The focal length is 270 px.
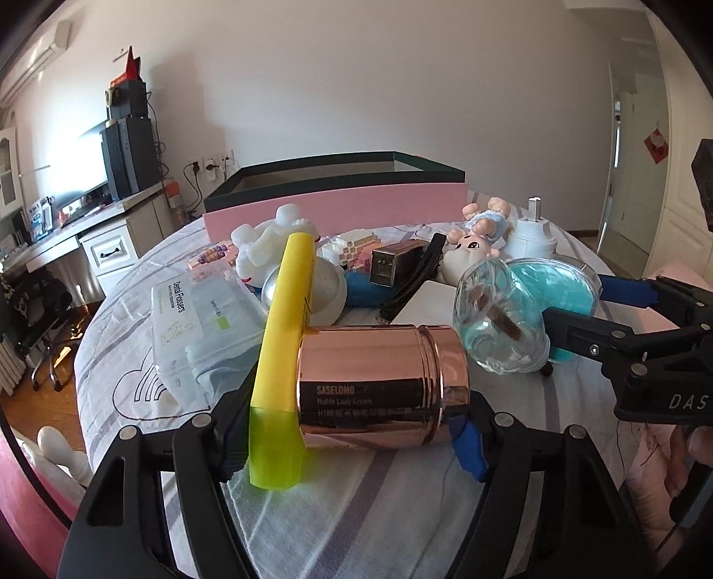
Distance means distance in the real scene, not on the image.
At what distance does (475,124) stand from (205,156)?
1632mm

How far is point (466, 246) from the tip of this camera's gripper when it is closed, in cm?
10.5

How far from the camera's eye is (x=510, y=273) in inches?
4.75

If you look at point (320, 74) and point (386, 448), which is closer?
point (386, 448)

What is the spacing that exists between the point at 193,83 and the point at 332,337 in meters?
1.61

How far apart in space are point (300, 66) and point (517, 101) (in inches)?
58.36

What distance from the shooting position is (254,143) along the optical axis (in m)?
1.22

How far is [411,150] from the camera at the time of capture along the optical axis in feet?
4.66

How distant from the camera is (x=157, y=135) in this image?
102.3 cm

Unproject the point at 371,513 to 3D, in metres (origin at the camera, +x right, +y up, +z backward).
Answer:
(0.007, -0.074, -0.070)

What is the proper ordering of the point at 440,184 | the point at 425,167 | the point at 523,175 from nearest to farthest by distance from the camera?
the point at 440,184
the point at 425,167
the point at 523,175

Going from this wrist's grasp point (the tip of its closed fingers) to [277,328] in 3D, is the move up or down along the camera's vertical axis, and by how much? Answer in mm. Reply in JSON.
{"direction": "up", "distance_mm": 22}

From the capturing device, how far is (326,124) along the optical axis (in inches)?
49.29

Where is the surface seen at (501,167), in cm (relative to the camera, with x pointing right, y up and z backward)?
(107.0, 88.8, -157.8)

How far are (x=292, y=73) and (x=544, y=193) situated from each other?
207.7cm

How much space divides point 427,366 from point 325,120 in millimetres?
1496

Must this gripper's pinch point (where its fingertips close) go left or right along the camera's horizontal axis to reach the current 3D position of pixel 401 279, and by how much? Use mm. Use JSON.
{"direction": "right", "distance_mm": 32}

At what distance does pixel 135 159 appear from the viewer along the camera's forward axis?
839 millimetres

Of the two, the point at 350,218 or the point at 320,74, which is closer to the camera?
the point at 350,218

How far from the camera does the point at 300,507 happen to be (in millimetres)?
73

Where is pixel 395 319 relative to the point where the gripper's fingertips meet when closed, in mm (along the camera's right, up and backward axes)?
(22, 22, -1)

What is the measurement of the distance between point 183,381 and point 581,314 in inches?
6.99

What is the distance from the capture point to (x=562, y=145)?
1547mm

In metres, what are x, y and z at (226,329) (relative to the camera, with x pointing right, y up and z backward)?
(-0.054, -0.016, -0.110)

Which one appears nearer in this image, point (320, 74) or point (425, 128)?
point (320, 74)

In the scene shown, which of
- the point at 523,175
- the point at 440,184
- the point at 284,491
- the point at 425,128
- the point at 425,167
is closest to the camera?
the point at 284,491

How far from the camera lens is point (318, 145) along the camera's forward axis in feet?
4.28
